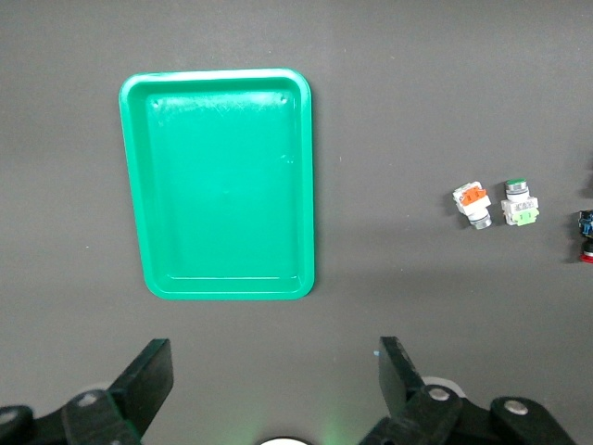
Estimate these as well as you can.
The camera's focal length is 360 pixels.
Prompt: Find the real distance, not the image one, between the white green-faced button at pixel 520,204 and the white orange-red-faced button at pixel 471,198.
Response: ~0.069 m.

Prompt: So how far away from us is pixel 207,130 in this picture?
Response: ~0.520 m.

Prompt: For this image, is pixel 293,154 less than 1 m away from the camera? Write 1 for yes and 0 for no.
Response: 1

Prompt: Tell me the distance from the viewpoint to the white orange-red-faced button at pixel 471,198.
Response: ~0.499 m.

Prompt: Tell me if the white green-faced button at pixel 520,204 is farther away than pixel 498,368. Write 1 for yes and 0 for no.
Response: 0

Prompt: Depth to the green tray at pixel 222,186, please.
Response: ~0.541 m.

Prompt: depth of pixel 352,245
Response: ~0.554 m.

